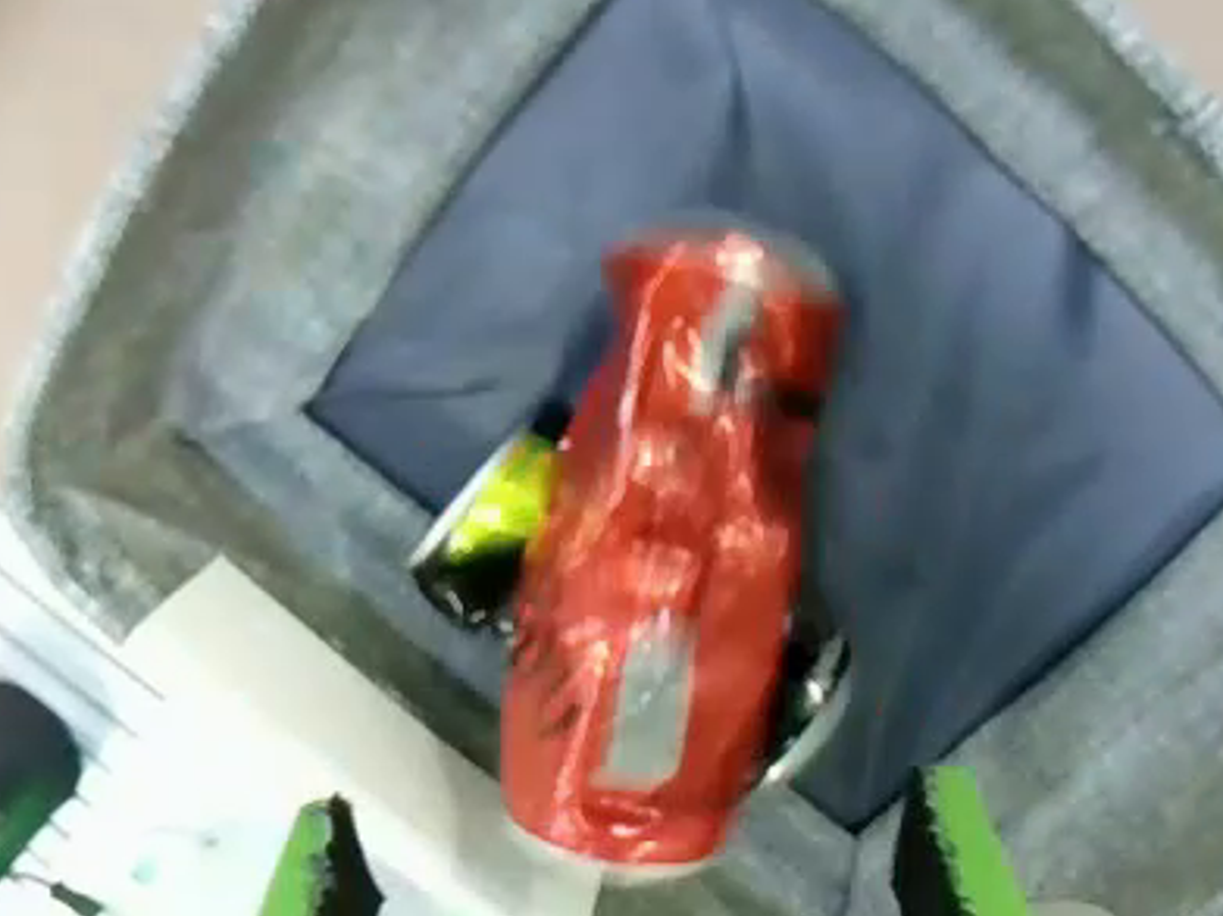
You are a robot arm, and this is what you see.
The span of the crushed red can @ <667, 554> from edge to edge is 5.2 centimetres.
